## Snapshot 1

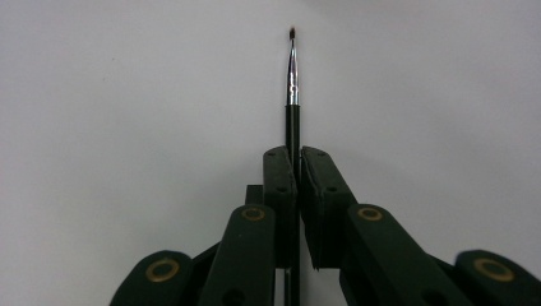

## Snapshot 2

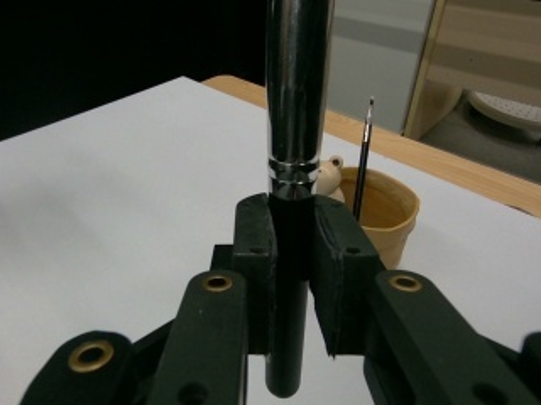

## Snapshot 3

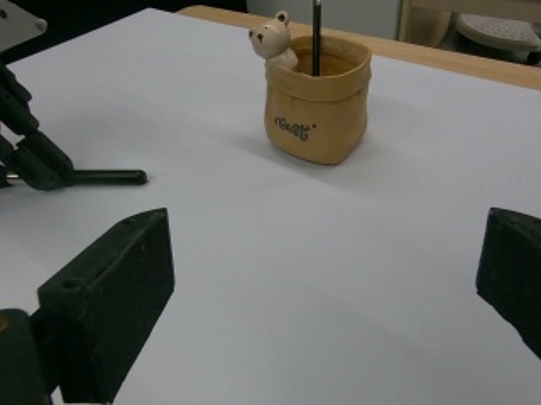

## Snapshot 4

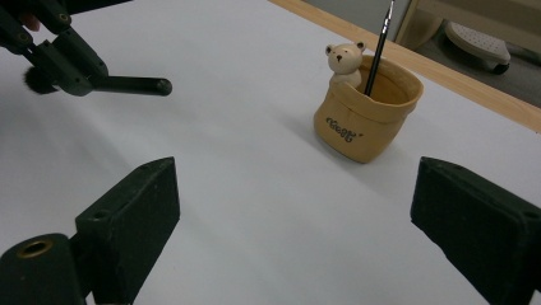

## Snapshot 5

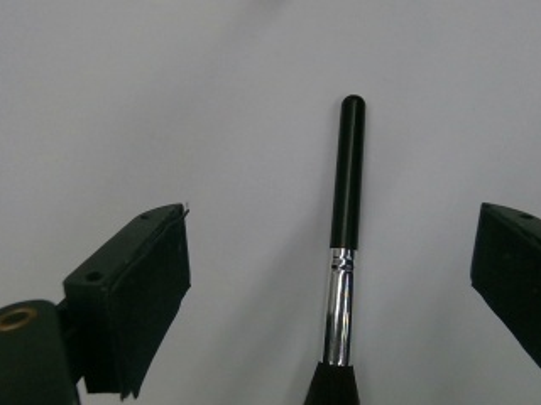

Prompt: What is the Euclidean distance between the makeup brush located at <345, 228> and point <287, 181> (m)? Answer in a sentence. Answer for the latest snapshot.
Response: From the makeup brush located at <345, 228> to point <287, 181> it is 0.037m.

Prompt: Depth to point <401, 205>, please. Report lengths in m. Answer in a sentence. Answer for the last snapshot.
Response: Seen from the camera, point <401, 205> lies at a depth of 0.163m.

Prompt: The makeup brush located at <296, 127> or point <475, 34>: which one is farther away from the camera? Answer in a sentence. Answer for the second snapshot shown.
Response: Looking at the makeup brush located at <296, 127> and point <475, 34>, the one further back is point <475, 34>.

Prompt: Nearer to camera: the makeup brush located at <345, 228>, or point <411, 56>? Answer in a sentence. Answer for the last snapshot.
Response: Of the makeup brush located at <345, 228> and point <411, 56>, the shallower in depth is the makeup brush located at <345, 228>.

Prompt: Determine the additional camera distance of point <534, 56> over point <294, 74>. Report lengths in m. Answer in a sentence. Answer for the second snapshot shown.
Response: The difference in camera distance, point <534, 56> minus point <294, 74>, is 1.111m.

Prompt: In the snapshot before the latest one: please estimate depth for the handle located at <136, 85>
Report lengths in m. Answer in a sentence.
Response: Seen from the camera, the handle located at <136, 85> lies at a depth of 0.187m.

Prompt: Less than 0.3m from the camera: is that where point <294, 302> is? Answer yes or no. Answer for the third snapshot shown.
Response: Yes.

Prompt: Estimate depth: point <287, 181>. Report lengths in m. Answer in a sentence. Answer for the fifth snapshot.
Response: Point <287, 181> appears at a camera distance of 0.174m.

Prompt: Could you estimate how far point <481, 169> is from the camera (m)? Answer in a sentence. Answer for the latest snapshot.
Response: The distance from the camera to point <481, 169> is 0.161m.

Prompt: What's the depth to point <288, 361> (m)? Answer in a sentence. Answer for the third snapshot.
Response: The scene depth at point <288, 361> is 0.188m.

